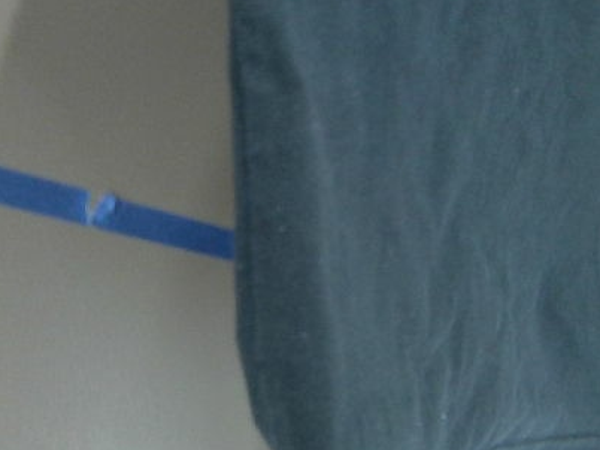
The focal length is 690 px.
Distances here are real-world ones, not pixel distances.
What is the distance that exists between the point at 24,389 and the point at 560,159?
200mm

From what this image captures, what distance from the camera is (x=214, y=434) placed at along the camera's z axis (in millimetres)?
241

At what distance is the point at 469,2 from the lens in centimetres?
22.5

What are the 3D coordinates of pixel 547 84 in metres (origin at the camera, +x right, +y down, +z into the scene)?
(0.087, -0.050, 0.247)

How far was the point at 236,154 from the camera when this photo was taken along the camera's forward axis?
0.648 ft

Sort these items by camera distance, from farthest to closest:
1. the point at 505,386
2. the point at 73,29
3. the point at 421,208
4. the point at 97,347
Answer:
the point at 505,386 → the point at 421,208 → the point at 97,347 → the point at 73,29

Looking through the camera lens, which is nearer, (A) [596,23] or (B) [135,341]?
(B) [135,341]

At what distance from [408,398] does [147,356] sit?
87 mm

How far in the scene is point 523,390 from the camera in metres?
0.269

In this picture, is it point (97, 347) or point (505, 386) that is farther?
point (505, 386)

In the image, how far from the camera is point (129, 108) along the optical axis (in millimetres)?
190

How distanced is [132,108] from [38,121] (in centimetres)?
2.4

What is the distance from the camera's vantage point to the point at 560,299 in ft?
0.898

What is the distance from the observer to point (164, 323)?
0.715 feet

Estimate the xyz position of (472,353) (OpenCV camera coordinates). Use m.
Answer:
(0.063, 0.047, 0.250)

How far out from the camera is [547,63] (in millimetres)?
245

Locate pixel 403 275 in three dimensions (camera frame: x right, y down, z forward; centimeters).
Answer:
(3.5, 1.7, 23.0)

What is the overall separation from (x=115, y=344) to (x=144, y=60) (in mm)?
86

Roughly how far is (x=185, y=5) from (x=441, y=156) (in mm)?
97

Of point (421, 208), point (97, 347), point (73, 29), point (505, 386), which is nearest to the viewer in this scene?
point (73, 29)

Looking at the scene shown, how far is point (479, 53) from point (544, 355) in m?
0.122

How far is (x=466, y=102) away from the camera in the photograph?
0.233 meters
